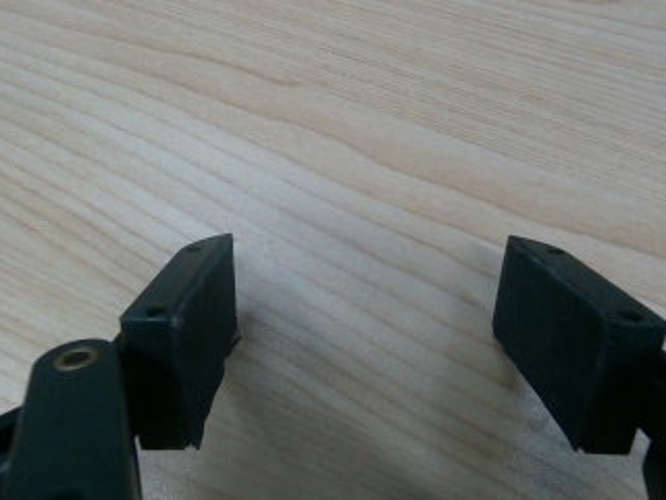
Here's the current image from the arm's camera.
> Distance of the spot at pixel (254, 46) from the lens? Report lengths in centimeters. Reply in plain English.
It's about 15.6 centimetres away.
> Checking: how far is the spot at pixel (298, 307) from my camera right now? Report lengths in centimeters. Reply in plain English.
It's roughly 10.9 centimetres from the lens.
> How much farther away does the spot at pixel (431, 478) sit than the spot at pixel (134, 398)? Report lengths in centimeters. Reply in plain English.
The gap is 2.6 centimetres.
